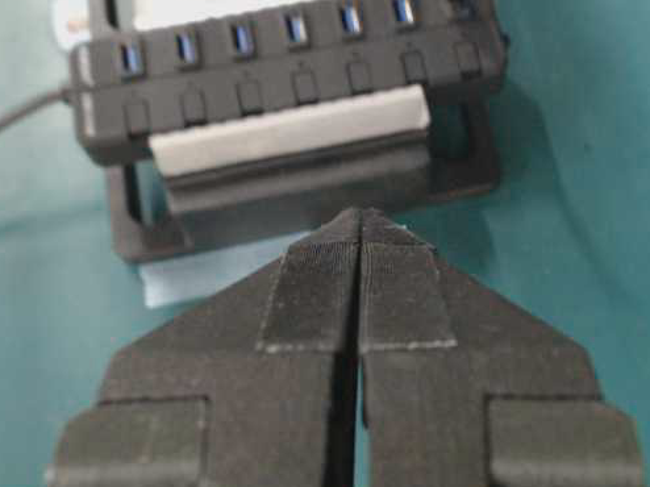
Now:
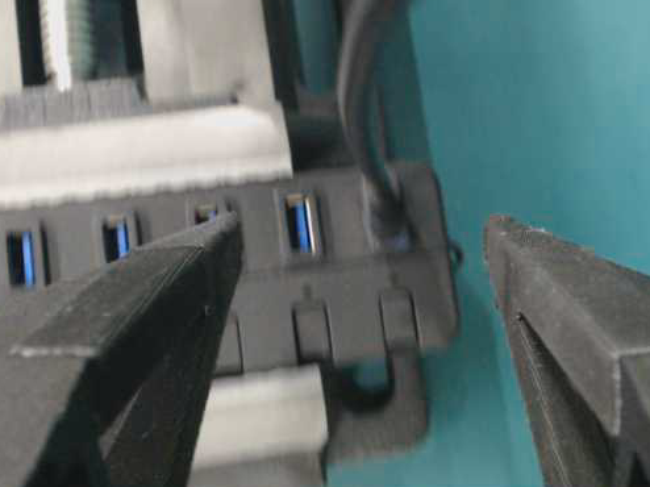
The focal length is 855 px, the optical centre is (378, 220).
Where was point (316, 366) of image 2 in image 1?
[418, 84]
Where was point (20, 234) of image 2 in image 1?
[237, 26]
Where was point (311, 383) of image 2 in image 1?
[416, 94]
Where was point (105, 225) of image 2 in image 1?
[287, 18]
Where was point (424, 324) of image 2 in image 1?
[484, 58]
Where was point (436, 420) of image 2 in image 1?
[508, 176]
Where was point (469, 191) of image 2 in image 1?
[515, 33]
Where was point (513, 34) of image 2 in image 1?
out of view
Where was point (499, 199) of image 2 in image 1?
[536, 36]
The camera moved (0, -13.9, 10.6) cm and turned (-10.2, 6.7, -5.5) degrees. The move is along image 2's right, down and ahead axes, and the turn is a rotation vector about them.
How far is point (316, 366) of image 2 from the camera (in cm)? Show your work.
Same point in image 1: (418, 84)
Lens distortion: small
With the camera's turn undone = (418, 84) rotated by (10.2, -6.7, 5.5) degrees = (338, -79)
Shift in y = -79 - 366 = -445 px
Pixels from centre = -79 - 220 = -299 px
Depth = (focal length * move down - pixels from centre * move ahead) / shift = (855 * (-13.9) - (-299) * 10.6) / (-445) = (-11884.5 - (-3169.4)) / (-445) = -8715.1 / (-445) = 19.6 cm
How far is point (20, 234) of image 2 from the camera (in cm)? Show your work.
Same point in image 1: (237, 26)
Lens distortion: small
With the camera's turn undone = (237, 26) rotated by (10.2, -6.7, 5.5) degrees = (148, -169)
Shift in y = -169 - 234 = -403 px
Pixels from centre = -169 - 220 = -389 px
Depth = (focal length * move down - pixels from centre * move ahead) / shift = (855 * (-13.9) - (-389) * 10.6) / (-403) = (-11884.5 - (-4123.4)) / (-403) = -7761.1 / (-403) = 19.3 cm
